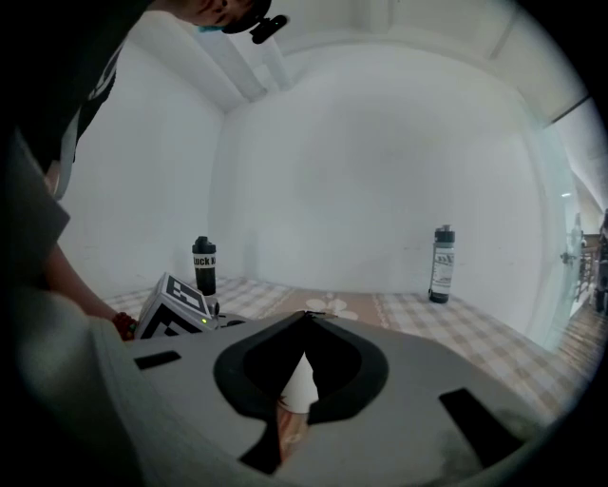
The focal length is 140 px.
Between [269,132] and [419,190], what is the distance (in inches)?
30.25

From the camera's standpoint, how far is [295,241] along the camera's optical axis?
601mm

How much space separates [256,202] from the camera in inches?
25.98

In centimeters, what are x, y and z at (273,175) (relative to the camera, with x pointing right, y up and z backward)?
(-15.0, 30.5, -63.4)

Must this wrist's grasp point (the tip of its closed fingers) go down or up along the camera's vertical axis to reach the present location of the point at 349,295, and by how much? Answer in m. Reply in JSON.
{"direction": "down", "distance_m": 0.155}

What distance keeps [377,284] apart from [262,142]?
0.871 metres

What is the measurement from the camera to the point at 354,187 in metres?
0.534

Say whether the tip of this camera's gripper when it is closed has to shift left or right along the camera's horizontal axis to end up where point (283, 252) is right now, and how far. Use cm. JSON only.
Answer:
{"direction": "left", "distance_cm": 8.6}

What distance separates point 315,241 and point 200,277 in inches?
18.00

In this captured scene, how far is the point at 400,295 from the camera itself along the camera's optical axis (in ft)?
1.514

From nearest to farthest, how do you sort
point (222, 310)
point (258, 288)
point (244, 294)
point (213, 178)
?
point (222, 310)
point (244, 294)
point (258, 288)
point (213, 178)

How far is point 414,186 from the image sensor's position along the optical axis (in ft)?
1.532

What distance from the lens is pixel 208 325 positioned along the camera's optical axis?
11.2 centimetres

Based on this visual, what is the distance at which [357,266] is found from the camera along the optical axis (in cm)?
53.2

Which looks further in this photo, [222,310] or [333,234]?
[333,234]

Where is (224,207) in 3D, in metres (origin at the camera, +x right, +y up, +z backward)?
(-0.442, 0.177, -0.720)

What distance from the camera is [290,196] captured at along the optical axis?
1.998 ft

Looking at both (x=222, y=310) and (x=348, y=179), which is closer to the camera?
(x=222, y=310)

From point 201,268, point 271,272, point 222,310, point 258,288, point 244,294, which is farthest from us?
point 271,272

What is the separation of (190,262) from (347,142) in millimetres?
992

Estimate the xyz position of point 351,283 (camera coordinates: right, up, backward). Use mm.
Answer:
(183, -175, -537)

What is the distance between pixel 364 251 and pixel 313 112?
713 millimetres

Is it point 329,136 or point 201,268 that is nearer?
point 201,268

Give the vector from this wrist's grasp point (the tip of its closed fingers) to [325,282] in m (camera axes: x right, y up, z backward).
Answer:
(0.091, -0.119, -0.459)

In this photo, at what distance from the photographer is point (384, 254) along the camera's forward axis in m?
0.504

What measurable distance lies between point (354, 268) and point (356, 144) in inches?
20.67

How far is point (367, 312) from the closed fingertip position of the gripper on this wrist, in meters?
0.359
